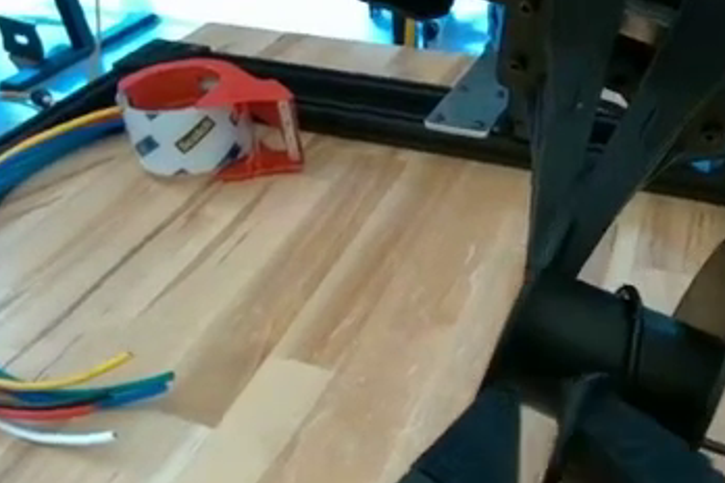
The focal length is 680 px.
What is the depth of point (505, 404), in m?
0.09
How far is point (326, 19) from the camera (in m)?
2.98
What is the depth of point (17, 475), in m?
0.31
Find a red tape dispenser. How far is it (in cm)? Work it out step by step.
Position in the image: (209, 115)
Endpoints: (123, 119), (296, 119)
Apparent span = 296 - 123 = 173 px
True span ≈ 12.1 cm
Distance = focal length × true span / apparent span = 680 × 12.1 / 173 = 47.6 cm
